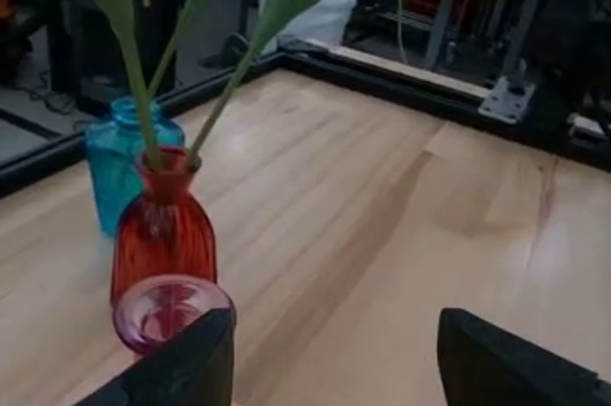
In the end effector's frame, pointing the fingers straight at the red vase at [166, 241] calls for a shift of 3.2 inches left and 2.1 inches down.
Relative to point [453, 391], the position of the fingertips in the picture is higher.
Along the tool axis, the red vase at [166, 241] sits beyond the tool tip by 8.0 inches.
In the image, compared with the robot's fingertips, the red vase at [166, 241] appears higher.
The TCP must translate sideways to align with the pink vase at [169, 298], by 1.8 inches left.
